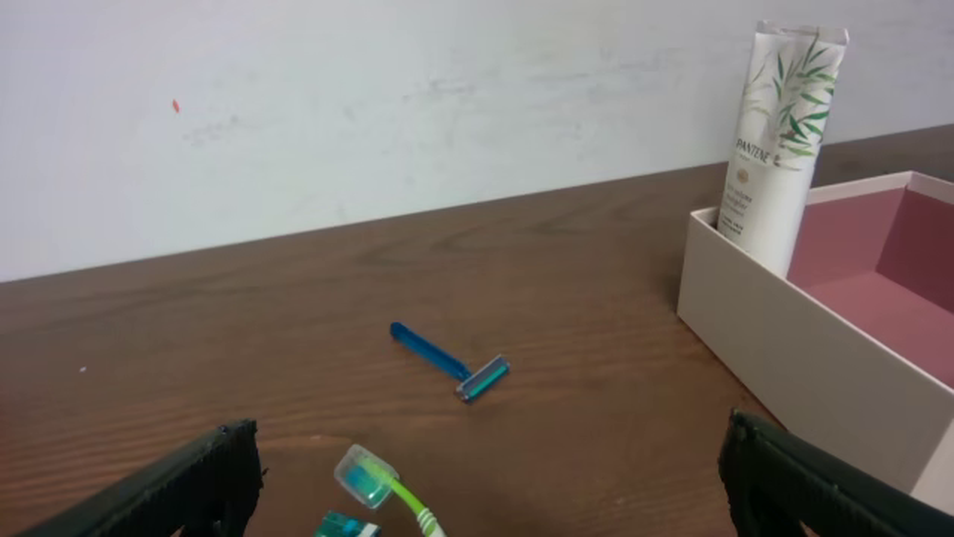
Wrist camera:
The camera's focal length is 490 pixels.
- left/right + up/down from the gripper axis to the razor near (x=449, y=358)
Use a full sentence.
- The in-plane displacement from the gripper axis to the razor near (x=449, y=358) amounts to 0.9 inches left and 5.7 inches down.
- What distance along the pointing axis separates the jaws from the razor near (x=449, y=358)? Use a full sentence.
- Counting only the direction the gripper points, the razor near (x=449, y=358) is ahead of the jaw tips by 8.8 inches.
